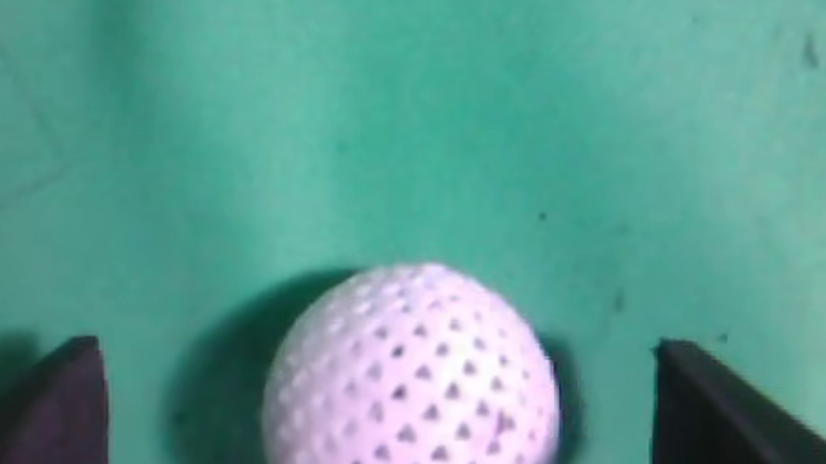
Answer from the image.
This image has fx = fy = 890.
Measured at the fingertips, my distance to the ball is 1.2 cm.
